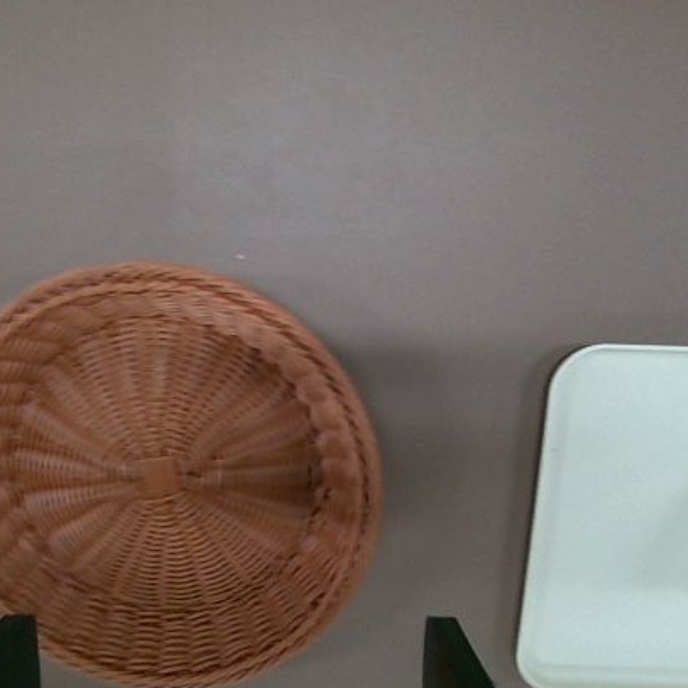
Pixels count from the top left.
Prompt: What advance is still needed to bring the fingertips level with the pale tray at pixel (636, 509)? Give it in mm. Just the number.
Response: 292

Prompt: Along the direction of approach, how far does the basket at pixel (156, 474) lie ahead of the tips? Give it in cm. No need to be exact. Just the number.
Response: 29

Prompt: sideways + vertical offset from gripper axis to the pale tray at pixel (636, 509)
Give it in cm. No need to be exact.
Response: 26 right and 6 down

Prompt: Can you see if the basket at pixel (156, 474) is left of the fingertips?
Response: yes

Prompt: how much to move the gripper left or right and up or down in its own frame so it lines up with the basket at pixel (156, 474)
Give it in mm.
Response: 76 left and 38 down

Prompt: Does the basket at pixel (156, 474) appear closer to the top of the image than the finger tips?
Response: yes

